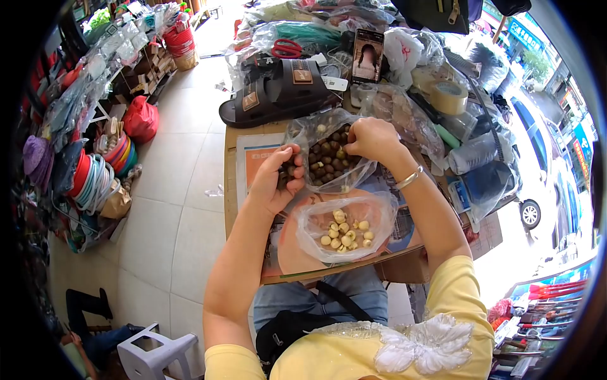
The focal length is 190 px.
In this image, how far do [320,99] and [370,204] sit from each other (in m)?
0.244

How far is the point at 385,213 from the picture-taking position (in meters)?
0.298

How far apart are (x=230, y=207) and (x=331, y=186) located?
19.5cm

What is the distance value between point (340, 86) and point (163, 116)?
5.808 ft

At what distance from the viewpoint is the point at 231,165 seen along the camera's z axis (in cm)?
37.0

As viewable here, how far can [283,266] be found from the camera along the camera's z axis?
11.95 inches

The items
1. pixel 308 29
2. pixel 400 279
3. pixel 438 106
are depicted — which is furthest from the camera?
pixel 400 279

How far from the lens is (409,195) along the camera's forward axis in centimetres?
28.6

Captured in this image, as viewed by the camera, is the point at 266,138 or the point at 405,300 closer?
the point at 266,138

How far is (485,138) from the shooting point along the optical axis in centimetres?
35.3

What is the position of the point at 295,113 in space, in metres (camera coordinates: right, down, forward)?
(-0.028, -0.153, 0.399)

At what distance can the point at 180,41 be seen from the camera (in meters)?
1.321

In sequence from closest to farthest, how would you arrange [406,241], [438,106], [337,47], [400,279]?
[406,241] < [438,106] < [337,47] < [400,279]

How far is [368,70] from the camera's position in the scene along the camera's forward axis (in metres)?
0.414

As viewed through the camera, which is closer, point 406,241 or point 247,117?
point 406,241

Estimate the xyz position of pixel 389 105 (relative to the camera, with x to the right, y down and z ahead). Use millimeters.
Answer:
(185, -179, 388)

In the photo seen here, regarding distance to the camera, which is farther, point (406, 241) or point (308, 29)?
point (308, 29)

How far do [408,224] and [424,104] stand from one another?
0.321 m

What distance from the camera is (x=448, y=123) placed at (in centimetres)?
42.7

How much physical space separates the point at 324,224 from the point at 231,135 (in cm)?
29.1

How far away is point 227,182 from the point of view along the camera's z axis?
0.368 m

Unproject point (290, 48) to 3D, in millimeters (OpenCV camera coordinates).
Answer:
(-47, -350, 411)

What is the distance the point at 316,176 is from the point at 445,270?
279 mm
